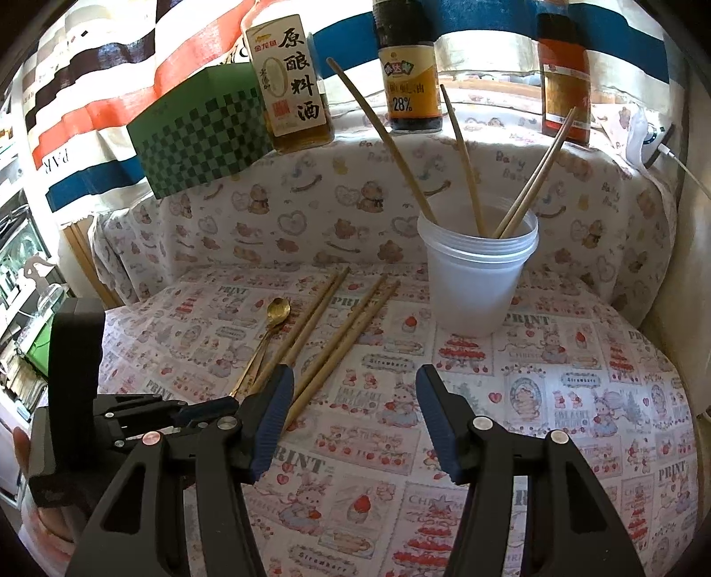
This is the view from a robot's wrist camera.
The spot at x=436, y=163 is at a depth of 22.7 cm.
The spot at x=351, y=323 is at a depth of 26.1 cm.
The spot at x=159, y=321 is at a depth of 31.9 cm.
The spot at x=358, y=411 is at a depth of 19.3 cm.
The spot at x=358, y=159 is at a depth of 24.1 cm.
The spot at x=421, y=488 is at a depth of 14.1 cm.
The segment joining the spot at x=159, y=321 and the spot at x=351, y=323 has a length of 28.5 cm.
